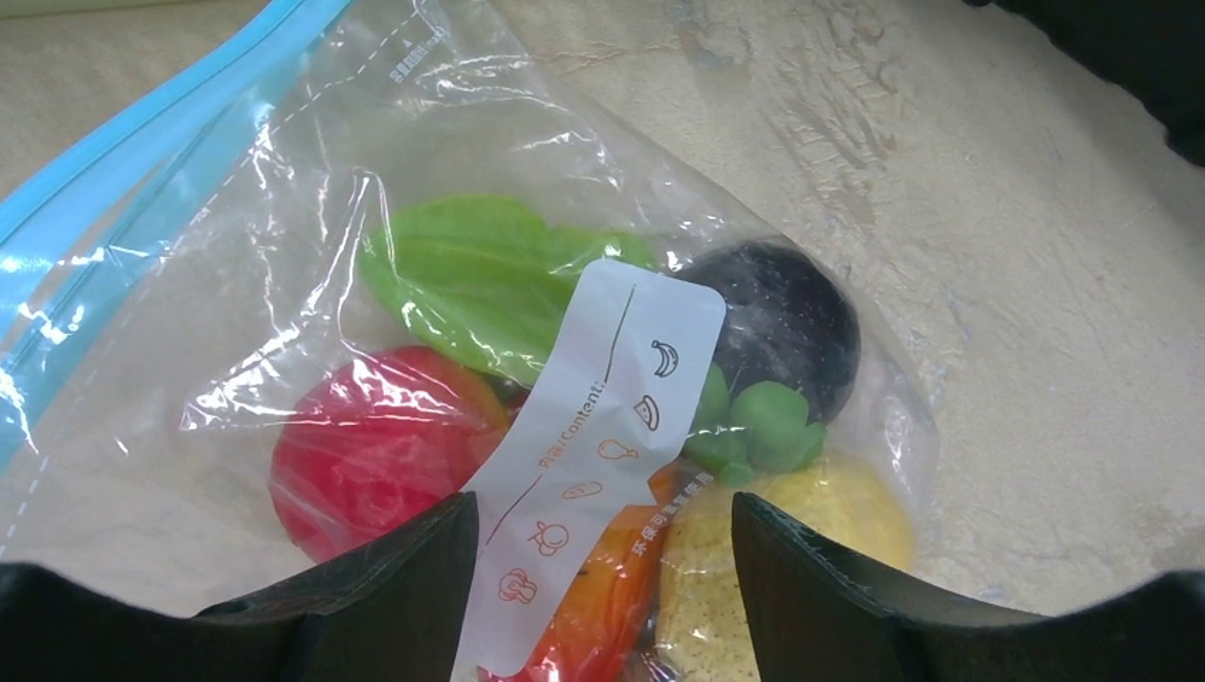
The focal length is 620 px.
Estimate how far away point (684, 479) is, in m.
0.162
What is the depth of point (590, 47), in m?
0.235
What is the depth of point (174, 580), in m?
0.227
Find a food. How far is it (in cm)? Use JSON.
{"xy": [391, 434], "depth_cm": 16.9}
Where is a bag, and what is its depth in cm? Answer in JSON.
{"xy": [391, 291], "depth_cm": 18.3}
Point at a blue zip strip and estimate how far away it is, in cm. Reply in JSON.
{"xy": [60, 202], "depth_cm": 11.6}
